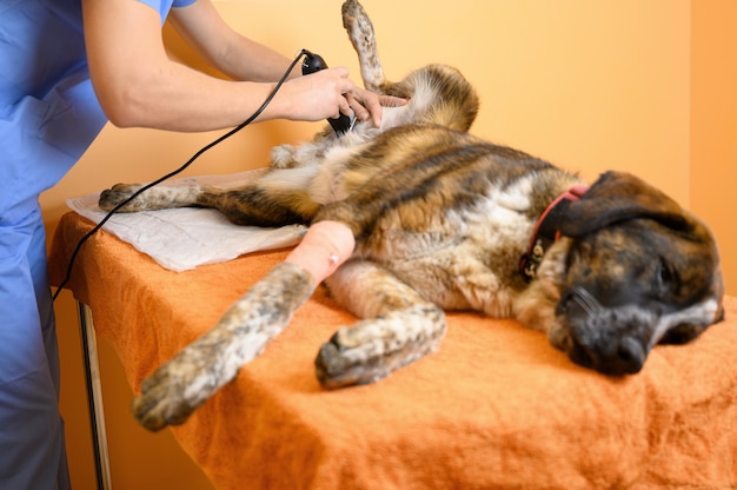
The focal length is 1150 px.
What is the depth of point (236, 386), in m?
1.76
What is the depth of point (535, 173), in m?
2.15
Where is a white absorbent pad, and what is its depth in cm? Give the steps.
Pixel: (190, 229)
Opposite edges: (67, 203), (303, 233)
Size in the image = √((303 - 67)² + (233 - 203)²) = 238 px
Actual size ≈ 50.0 cm
Distance from the camera = focal length · actual size / size in the image = 1150 · 50.0 / 238 = 241.6 cm
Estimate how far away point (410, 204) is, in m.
2.08
